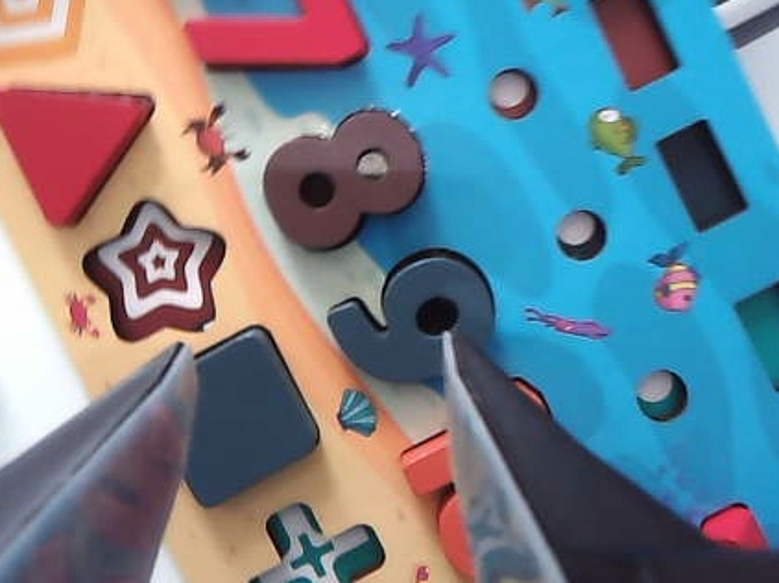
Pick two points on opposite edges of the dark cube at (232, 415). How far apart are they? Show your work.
True span ≈ 3.6 cm
Edge pixels: (201, 352), (264, 478)
Span in pixels = √((264 - 201)² + (478 - 352)²) = 141 px
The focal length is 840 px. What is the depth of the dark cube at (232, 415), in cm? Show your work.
Depth = focal length · true span / span in pixels = 840 · 3.6 / 141 = 21.4 cm
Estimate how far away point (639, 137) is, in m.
0.22
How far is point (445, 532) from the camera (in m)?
0.22
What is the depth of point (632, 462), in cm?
22.4
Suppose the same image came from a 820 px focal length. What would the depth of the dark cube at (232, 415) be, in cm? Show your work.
Depth = focal length · true span / span in pixels = 820 · 3.6 / 141 = 20.9 cm
